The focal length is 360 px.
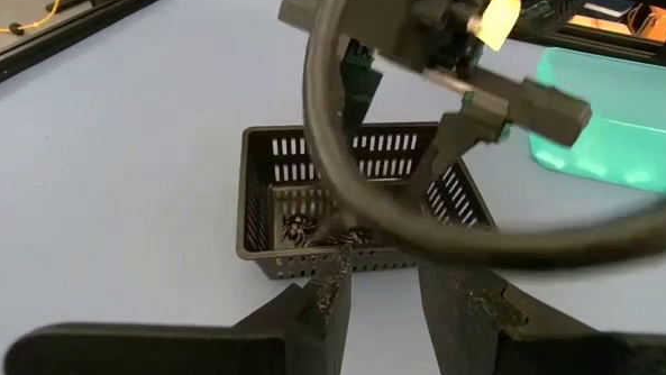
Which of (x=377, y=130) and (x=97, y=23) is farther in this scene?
(x=97, y=23)

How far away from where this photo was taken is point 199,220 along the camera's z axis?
0.276 m

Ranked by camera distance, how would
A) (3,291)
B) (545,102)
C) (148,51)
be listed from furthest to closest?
(148,51) > (3,291) > (545,102)

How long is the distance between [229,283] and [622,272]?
0.290 m

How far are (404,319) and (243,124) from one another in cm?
23.3

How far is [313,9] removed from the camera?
210 mm

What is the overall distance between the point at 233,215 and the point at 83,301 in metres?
0.107

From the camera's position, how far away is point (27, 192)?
28.4cm

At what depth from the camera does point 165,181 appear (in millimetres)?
300

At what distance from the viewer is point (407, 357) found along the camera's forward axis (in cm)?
21.7

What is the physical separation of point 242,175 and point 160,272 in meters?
0.087

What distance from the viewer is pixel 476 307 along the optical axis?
6.5 cm

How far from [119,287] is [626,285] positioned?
1.165 feet

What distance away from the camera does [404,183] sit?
31.2cm

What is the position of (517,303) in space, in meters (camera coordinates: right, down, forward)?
(0.033, 0.021, 0.064)

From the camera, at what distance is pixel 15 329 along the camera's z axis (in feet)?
0.708

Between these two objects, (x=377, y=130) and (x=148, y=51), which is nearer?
(x=377, y=130)

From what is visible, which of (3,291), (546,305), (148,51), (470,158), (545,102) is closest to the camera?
(546,305)

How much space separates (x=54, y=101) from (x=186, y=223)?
8.64 inches

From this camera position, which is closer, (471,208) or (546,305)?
(546,305)

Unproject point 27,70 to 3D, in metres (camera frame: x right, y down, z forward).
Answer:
(-0.330, -0.127, 0.398)

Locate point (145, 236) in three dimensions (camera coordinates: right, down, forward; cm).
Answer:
(-13.5, 3.5, 26.4)

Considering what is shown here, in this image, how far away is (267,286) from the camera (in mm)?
242
